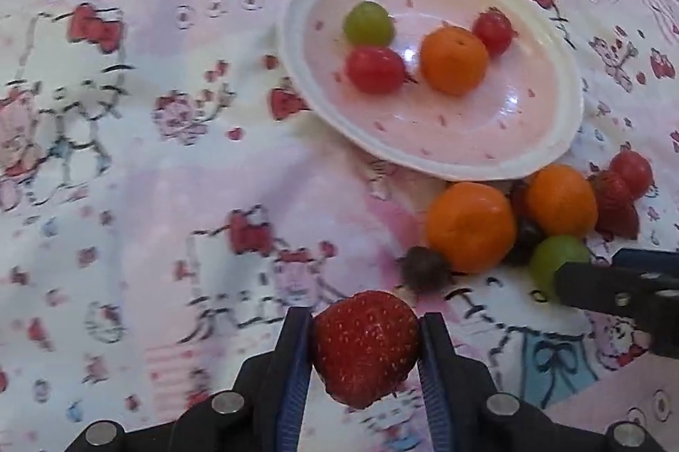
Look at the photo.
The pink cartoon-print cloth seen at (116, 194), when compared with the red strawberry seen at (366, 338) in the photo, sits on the left.
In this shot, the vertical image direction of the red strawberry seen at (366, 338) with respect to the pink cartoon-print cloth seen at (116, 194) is down.
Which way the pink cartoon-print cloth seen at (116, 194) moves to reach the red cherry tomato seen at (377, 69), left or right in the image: right.
